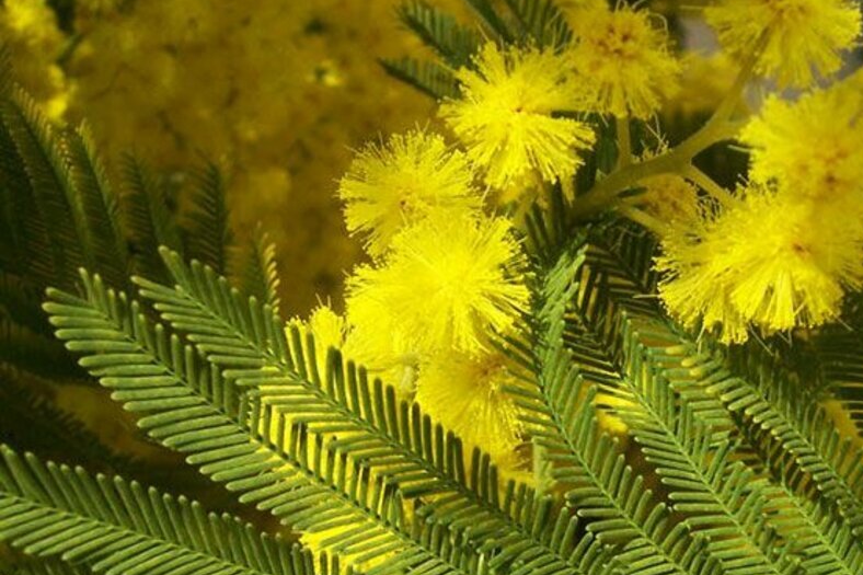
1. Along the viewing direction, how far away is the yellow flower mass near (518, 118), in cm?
14.7 centimetres.
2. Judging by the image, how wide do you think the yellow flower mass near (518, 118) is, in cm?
1.3 centimetres.
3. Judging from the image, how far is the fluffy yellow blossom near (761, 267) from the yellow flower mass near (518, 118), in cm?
2.5 centimetres.
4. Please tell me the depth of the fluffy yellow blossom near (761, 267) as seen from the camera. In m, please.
0.143 metres.
